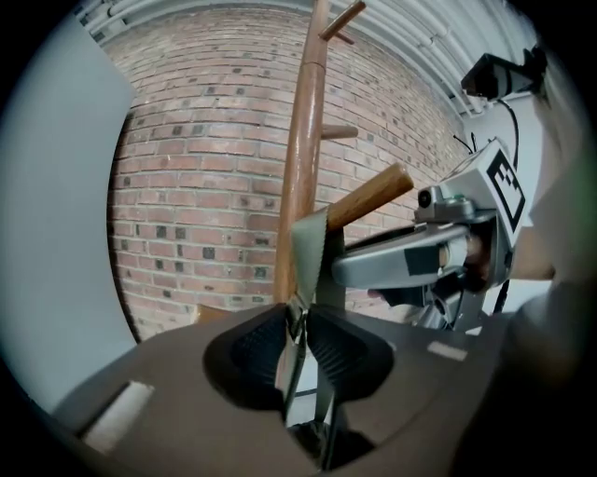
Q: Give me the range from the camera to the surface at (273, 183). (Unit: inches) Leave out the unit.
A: 17.0
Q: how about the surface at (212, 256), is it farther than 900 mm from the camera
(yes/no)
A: No.
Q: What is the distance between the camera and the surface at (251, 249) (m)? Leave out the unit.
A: 0.451
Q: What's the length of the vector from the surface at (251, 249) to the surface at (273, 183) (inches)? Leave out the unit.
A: 9.0
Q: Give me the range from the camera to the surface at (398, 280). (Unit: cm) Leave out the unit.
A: 7.7
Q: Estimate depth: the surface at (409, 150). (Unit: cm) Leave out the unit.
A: 55.2
